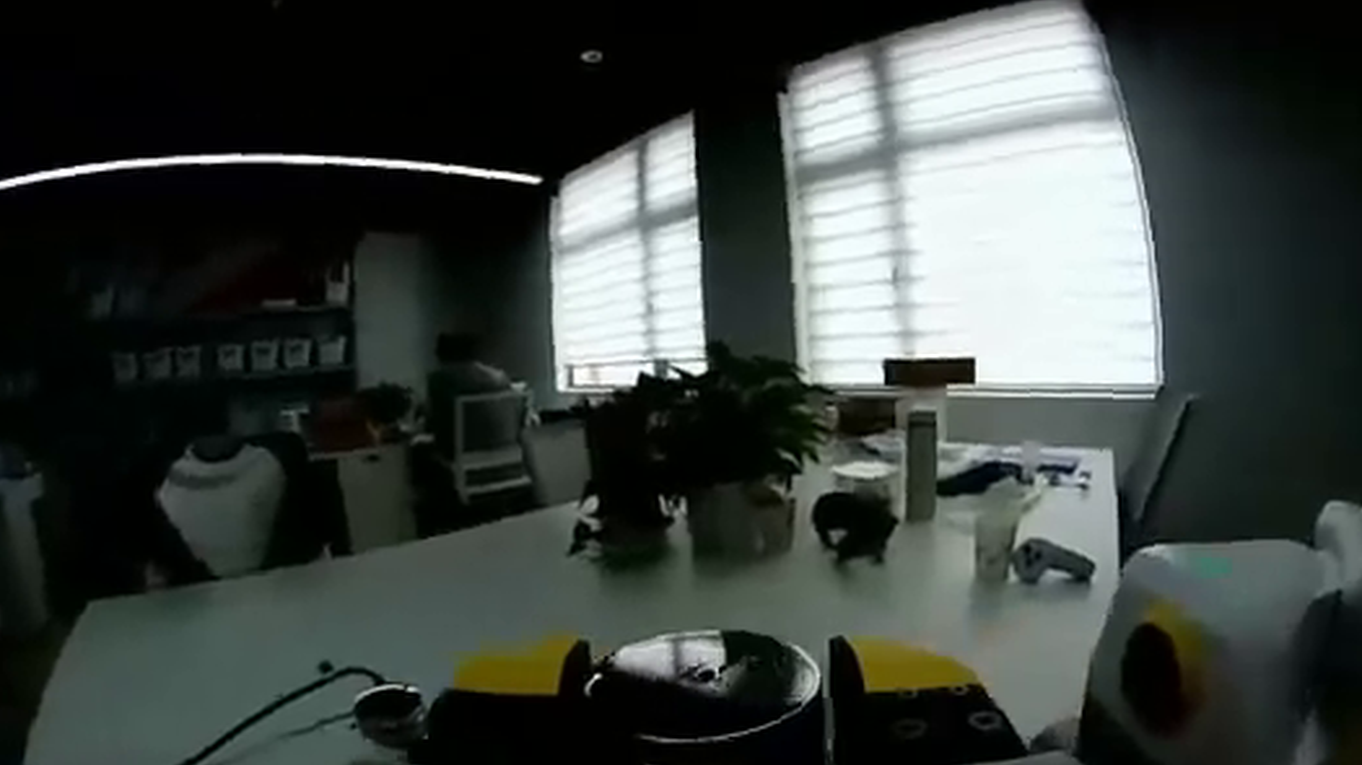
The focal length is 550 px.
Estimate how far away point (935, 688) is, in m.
0.076
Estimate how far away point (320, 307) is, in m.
3.768
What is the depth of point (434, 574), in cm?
82.5
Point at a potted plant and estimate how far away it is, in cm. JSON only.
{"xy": [740, 421], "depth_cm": 91.9}
